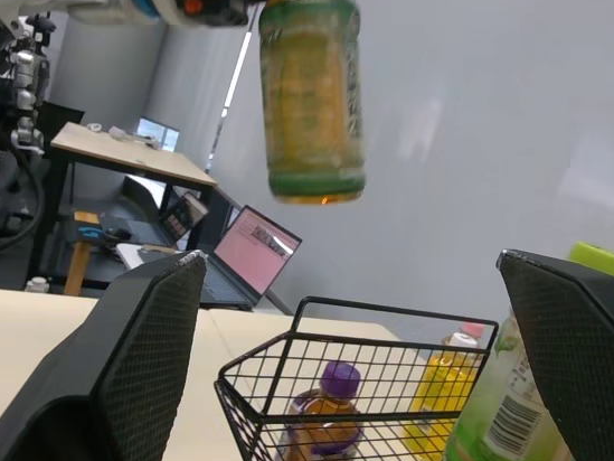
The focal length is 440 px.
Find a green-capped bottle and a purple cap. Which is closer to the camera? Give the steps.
Green-capped bottle: pixel (309, 20), depth ~ 22.5 cm
Purple cap: pixel (340, 377), depth ~ 33.2 cm
Compare the depths: 22.5 < 33.2
Answer: green-capped bottle
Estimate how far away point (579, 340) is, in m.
0.072
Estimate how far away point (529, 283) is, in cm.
9.1
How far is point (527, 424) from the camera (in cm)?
21.8
